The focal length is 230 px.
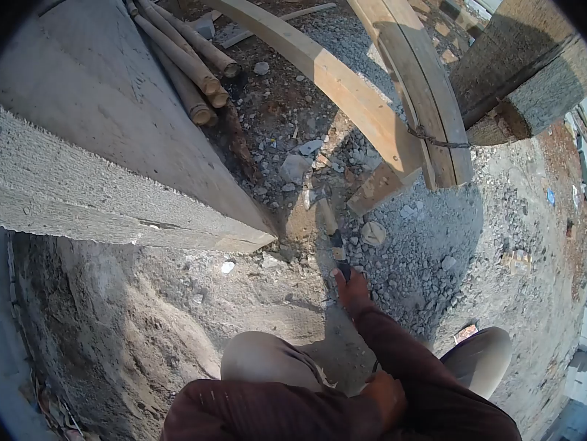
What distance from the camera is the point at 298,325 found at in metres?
0.586

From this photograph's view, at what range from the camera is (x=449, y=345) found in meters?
0.552

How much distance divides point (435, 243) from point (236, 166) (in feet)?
2.283

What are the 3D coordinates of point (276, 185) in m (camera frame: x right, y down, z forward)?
(-0.051, -0.107, 0.683)

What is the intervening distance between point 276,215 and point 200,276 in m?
0.295

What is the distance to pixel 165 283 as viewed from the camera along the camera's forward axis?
596mm

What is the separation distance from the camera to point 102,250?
0.631 metres

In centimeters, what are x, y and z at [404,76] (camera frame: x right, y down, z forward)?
(9.8, -13.2, 15.6)

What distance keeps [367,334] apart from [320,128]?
0.599 meters

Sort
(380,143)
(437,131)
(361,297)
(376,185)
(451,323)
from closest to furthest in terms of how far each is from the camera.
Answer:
(437,131), (380,143), (376,185), (361,297), (451,323)

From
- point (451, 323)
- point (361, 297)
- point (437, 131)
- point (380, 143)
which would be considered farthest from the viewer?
point (451, 323)

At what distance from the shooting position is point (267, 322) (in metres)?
0.592

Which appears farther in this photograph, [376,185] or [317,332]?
[317,332]

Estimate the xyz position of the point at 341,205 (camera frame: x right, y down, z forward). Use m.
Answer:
(0.140, -0.045, 0.656)

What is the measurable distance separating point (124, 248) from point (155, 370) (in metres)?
0.486

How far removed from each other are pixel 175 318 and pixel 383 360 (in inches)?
24.48

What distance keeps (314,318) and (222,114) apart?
2.394 feet

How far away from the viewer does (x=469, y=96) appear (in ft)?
0.472

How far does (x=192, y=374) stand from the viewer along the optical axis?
0.593 metres

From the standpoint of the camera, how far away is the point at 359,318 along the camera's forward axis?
46.3 cm

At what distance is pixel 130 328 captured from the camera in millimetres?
619

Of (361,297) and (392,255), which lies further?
(392,255)
